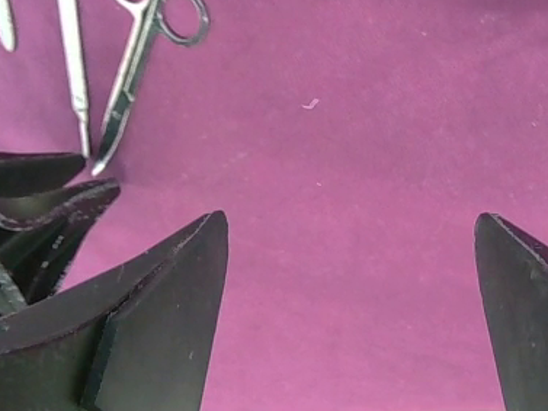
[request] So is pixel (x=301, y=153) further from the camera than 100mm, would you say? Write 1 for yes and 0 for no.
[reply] 1
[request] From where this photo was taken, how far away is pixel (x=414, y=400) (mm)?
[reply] roughly 328mm
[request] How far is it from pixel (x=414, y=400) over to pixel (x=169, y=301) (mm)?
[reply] roughly 260mm
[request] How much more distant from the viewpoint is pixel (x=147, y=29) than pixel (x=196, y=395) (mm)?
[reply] roughly 130mm
